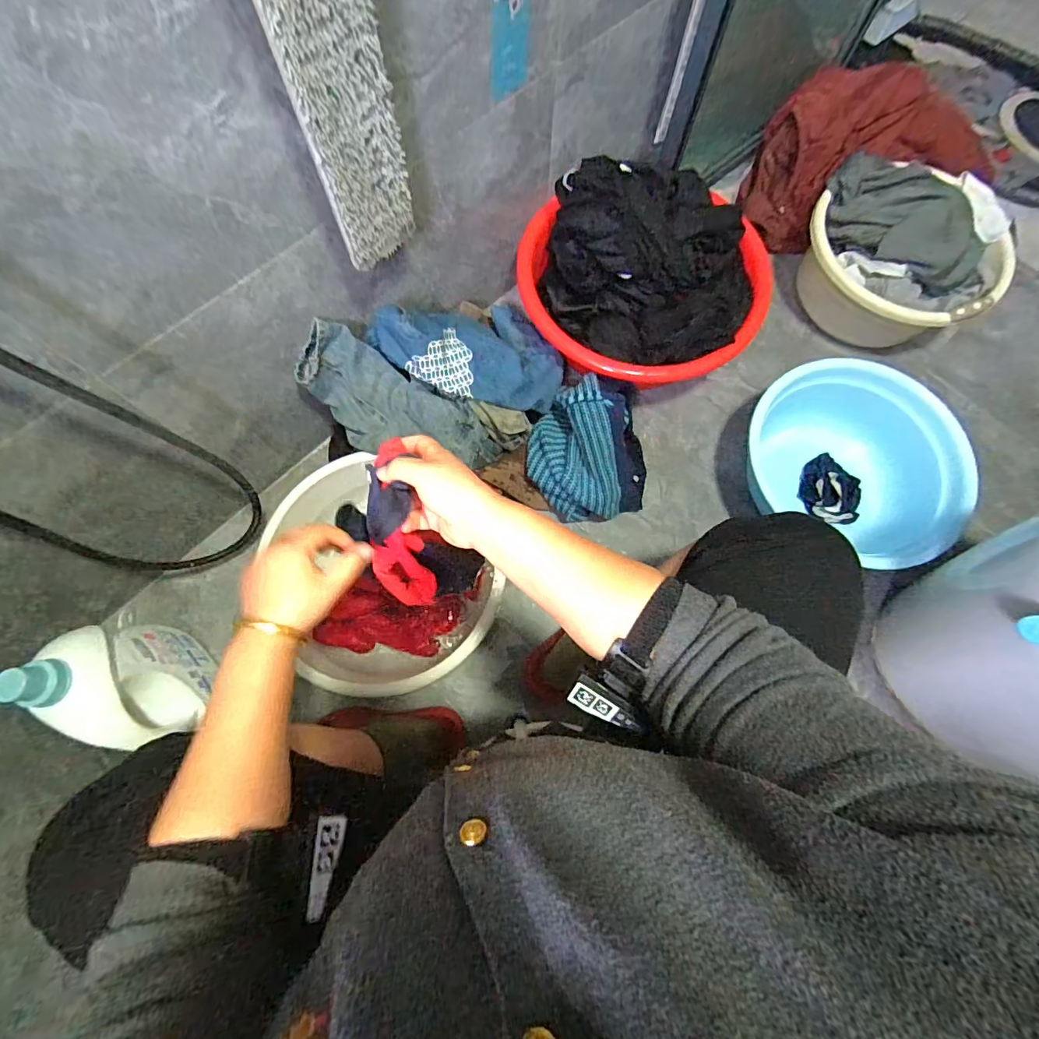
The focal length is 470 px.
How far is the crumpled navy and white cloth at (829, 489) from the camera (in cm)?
91.7
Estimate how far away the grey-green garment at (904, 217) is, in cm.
91.5
